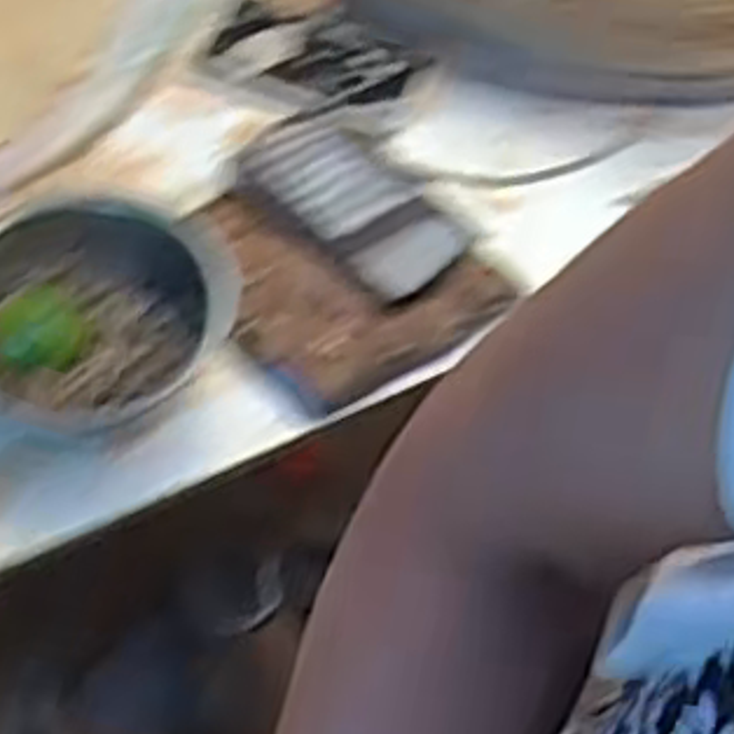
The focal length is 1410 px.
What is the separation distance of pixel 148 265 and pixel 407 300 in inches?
6.38

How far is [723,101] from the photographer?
98.6 centimetres

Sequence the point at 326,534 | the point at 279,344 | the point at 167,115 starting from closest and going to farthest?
1. the point at 279,344
2. the point at 167,115
3. the point at 326,534

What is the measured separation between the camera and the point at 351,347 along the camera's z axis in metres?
0.868

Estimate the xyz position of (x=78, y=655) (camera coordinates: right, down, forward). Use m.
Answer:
(-0.272, 0.271, 1.374)

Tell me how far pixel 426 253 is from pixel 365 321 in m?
0.063

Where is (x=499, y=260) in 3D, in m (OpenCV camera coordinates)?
(0.086, -0.069, 0.910)

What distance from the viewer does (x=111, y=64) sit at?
969mm

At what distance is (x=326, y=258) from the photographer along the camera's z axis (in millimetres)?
889

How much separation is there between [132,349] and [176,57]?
26.1cm

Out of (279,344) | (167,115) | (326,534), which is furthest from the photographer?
(326,534)

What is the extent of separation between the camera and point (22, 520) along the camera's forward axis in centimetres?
79.8

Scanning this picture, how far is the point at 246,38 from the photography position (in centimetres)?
100.7

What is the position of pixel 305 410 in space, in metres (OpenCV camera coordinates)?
(-0.036, 0.025, 0.843)

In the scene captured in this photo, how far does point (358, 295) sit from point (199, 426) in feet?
0.432

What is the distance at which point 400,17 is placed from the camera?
0.983m

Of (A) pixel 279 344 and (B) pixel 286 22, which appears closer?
(A) pixel 279 344

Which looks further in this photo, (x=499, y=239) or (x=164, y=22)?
(x=164, y=22)

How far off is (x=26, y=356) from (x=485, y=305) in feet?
0.913

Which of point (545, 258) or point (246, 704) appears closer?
point (545, 258)

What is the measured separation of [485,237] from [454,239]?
3.3 cm

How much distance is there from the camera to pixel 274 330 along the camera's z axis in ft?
2.825

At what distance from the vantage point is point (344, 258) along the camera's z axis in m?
0.894
